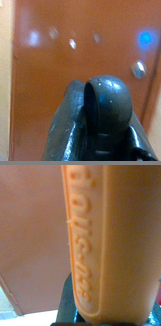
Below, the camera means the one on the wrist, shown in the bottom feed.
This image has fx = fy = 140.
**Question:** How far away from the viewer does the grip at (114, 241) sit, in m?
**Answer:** Its depth is about 0.048 meters.

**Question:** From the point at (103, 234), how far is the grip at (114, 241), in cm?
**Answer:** 0.5 centimeters

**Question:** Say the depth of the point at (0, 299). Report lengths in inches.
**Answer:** Roughly 39.4 inches.

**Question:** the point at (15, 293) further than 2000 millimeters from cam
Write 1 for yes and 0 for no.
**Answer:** 0

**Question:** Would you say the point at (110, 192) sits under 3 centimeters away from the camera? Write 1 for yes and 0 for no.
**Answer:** 0

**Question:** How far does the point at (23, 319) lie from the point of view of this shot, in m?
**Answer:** The camera is 0.986 meters from the point at (23, 319).

